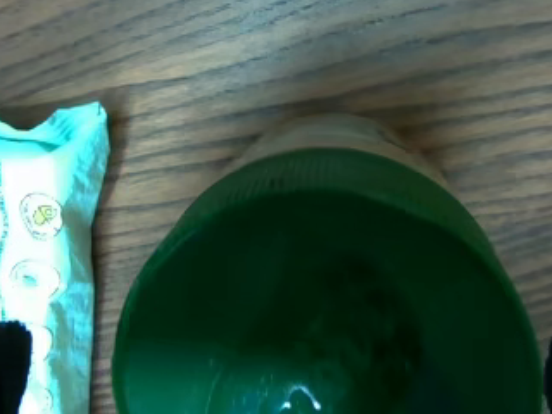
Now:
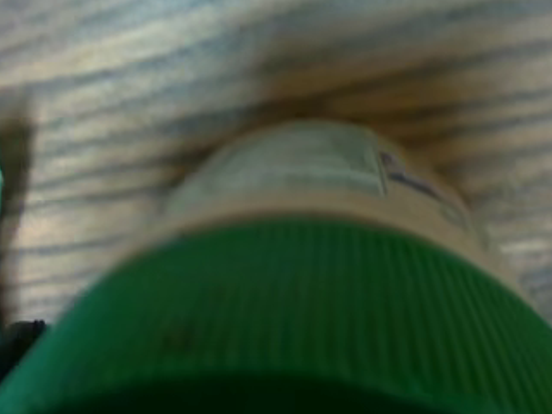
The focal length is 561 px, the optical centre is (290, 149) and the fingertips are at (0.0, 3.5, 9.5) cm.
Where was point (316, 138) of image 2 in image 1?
[337, 120]
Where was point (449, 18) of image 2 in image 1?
[430, 43]
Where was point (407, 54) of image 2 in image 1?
[401, 68]
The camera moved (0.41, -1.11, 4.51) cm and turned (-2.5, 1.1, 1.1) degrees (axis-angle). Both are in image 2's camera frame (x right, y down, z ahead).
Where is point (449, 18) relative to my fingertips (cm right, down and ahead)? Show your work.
Match in image 1: (430, 43)
Lens distortion: small
Corrected for the turn = (430, 43) rotated by (2.5, -1.1, -1.1) degrees = (418, 15)
Parallax in x = 418 - 449 = -31 px
Pixels from centre = 418 - 290 = 128 px
Depth = (focal length · move right - pixels from centre · move ahead) / parallax = (561 · 0.41 - 128 · 4.51) / (-31) = (230.01 - 577.28) / (-31) = -347.27 / (-31) = 11.2 cm
Right of the camera = (x - centre x) · depth / focal length = (449 - 290) · 11.2 / 561 = 3.2 cm
Down from the camera = (y - centre y) · depth / focal length = (18 - 149) · 11.2 / 561 = -2.6 cm
Offset = (right, down, depth) - fingertips = (3.2, -2.6, 11.2) - (0.0, 3.5, 9.5) = (3.2, -6.1, 1.7) cm
Between the fingers? no
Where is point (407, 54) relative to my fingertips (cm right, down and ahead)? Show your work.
Match in image 1: (401, 68)
Lens distortion: small
Corrected for the turn = (401, 68) rotated by (2.5, -1.1, -1.1) degrees = (389, 41)
Parallax in x = 389 - 407 = -18 px
Pixels from centre = 389 - 290 = 99 px
Depth = (focal length · move right - pixels from centre · move ahead) / parallax = (561 · 0.41 - 99 · 4.51) / (-18) = (230.01 - 446.49) / (-18) = -216.48 / (-18) = 12.0 cm
Right of the camera = (x - centre x) · depth / focal length = (407 - 290) · 12.0 / 561 = 2.5 cm
Down from the camera = (y - centre y) · depth / focal length = (54 - 149) · 12.0 / 561 = -2.0 cm
Offset = (right, down, depth) - fingertips = (2.5, -2.0, 12.0) - (0.0, 3.5, 9.5) = (2.5, -5.5, 2.5) cm
Between the fingers? no
